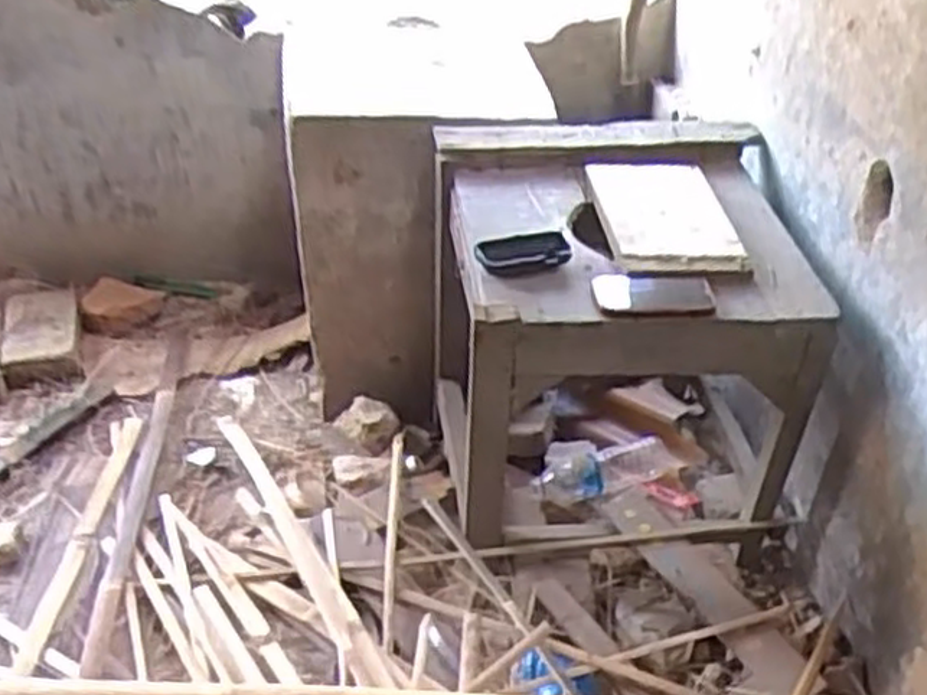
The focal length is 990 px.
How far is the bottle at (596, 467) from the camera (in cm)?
149.4
